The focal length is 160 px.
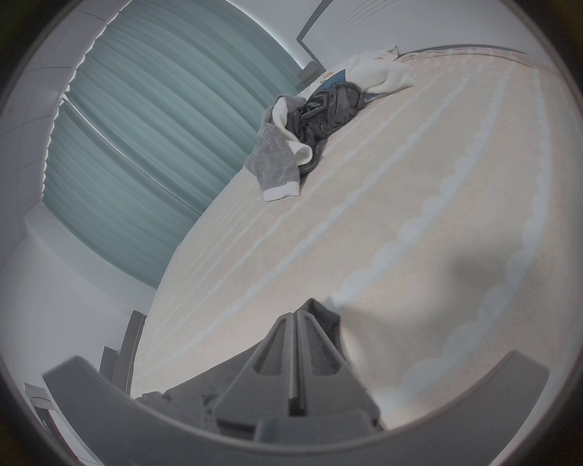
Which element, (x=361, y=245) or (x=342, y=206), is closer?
(x=361, y=245)

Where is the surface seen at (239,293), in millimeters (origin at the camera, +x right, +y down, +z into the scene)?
(-74, 85, 209)

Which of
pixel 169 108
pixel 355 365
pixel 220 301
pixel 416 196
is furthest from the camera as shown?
pixel 169 108

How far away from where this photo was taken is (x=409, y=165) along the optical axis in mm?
132

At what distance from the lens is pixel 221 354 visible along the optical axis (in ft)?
0.526

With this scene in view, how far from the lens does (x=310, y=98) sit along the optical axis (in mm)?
290

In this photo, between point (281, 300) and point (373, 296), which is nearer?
point (373, 296)

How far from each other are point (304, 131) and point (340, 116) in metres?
0.087

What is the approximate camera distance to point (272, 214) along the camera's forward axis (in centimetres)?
27.2

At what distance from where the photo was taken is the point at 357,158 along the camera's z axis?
20.0 centimetres

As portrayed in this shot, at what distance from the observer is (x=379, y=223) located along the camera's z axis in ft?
0.417

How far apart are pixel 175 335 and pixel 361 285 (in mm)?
436

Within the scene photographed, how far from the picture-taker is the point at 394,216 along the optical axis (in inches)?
4.71

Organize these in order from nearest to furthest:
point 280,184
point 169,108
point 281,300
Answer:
point 281,300 < point 280,184 < point 169,108

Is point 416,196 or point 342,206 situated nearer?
point 416,196

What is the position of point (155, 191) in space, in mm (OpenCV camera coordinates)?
(-1378, -422, 1272)

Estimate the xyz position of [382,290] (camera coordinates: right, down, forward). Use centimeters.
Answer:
(6.4, 4.0, 9.7)

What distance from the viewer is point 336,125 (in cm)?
30.3

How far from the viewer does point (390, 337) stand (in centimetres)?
7.6

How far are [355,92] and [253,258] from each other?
0.411 m

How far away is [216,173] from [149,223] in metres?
0.986

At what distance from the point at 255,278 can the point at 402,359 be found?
178mm

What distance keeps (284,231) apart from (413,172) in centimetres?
16.9
